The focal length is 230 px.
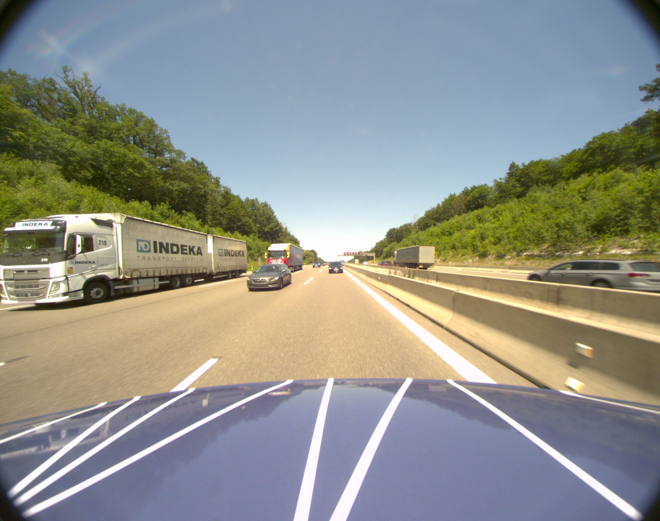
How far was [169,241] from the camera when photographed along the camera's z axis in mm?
14177

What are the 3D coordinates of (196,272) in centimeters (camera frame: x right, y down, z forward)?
(-978, 68, 1682)

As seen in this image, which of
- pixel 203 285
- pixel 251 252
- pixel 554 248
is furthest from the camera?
pixel 251 252

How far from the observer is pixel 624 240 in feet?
87.1

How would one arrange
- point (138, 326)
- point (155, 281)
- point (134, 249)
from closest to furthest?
point (138, 326)
point (134, 249)
point (155, 281)

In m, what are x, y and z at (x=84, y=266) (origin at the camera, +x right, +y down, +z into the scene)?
(-9.92, 0.15, 9.30)

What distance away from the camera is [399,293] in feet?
28.7

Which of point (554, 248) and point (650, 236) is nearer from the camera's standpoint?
point (650, 236)

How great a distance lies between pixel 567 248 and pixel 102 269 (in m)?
46.3

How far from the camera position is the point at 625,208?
1078 inches

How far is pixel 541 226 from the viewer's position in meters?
36.7

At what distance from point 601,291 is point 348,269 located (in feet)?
92.8

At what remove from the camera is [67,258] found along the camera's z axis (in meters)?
8.82

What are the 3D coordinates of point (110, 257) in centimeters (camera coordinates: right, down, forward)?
(-991, -26, 1039)

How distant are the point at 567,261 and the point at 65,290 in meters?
45.5

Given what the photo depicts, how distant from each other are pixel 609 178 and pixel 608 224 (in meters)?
11.0

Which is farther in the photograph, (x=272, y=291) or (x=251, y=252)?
(x=251, y=252)

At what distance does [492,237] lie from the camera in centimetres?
4751

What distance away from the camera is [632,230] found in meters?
25.6

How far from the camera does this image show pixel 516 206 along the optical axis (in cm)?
5235

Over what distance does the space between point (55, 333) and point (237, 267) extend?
18.2 m

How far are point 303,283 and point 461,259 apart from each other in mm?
48359

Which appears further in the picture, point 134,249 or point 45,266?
point 134,249
